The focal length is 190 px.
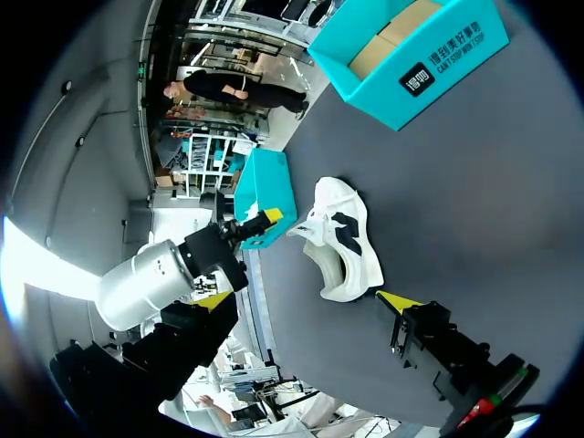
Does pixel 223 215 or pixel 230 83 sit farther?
pixel 223 215

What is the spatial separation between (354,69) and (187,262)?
59.7 cm

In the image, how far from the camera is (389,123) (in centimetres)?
29.7

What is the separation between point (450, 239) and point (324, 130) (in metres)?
0.45

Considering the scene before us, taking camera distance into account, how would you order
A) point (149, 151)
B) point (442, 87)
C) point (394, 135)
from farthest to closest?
point (149, 151)
point (394, 135)
point (442, 87)

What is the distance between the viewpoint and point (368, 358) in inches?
14.39

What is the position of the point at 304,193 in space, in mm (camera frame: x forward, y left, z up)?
(620, 7, 100)

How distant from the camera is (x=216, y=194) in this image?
358.7 cm

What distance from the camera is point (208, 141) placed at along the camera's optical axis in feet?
9.64

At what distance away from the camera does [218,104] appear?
2.87 meters

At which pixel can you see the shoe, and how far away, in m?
(344, 243), 0.363 m

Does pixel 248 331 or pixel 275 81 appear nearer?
pixel 248 331

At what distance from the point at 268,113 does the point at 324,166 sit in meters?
3.47

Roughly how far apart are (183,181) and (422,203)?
5.30m

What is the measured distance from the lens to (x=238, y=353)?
3389 millimetres

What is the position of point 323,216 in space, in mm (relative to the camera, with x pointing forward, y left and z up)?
(391, -35, 16)

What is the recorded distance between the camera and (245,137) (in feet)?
10.40

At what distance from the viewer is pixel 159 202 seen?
4105 mm
